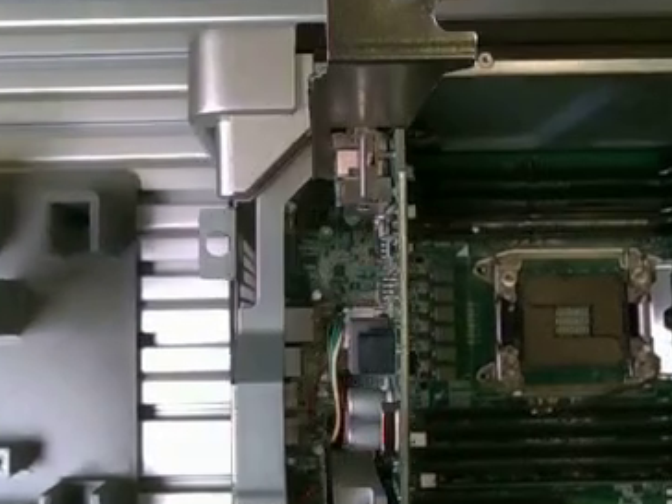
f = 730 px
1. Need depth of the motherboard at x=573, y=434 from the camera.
38 centimetres
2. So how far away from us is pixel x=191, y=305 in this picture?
40 centimetres
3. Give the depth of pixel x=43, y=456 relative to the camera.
38 centimetres
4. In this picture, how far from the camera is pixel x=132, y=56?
41 centimetres
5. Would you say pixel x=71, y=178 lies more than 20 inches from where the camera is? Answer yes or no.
no
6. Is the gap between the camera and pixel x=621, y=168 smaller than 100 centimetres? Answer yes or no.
yes
